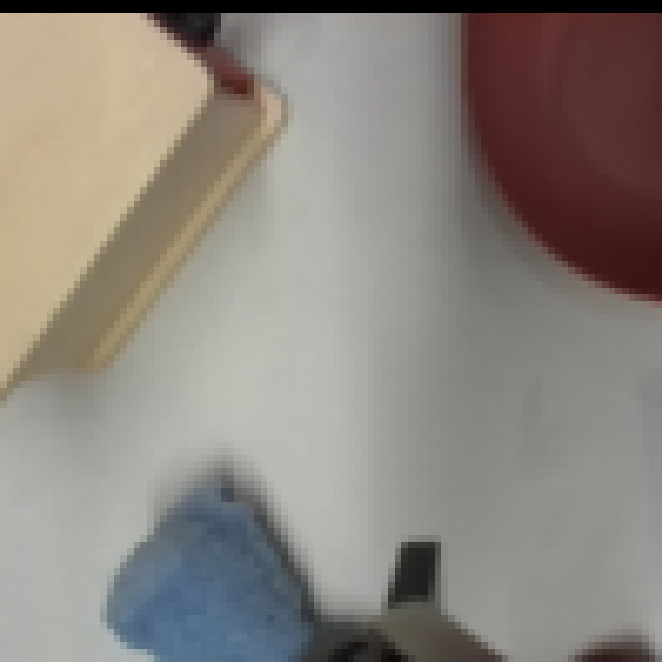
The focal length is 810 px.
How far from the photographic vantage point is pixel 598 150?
0.349 meters

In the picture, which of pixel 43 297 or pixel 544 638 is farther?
pixel 544 638

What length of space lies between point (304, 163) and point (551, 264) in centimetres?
11.7

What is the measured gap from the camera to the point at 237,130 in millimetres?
347

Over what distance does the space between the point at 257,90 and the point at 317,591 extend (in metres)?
0.233

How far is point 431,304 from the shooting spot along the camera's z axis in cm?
37.3

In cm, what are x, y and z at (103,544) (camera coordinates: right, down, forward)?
(-11.0, 10.6, 41.8)

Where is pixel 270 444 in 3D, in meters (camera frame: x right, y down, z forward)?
(-0.028, 0.055, 0.395)

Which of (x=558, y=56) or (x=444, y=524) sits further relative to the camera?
(x=444, y=524)

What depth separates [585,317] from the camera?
360 mm

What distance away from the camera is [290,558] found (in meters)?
0.401

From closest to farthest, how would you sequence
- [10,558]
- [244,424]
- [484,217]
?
[484,217] → [244,424] → [10,558]

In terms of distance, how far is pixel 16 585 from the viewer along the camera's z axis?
1.408 ft

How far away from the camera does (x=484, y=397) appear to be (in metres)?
0.373

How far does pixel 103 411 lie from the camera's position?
408 millimetres

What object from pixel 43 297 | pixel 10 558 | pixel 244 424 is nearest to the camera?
pixel 43 297

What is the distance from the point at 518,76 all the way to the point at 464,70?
0.159 feet

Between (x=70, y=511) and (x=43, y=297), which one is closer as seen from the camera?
(x=43, y=297)

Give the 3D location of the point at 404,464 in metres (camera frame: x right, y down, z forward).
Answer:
(0.035, 0.064, 0.385)

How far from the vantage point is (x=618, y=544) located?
370 millimetres

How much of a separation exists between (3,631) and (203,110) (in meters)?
0.299

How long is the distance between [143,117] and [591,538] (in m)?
0.262

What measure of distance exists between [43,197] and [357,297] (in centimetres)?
13.9
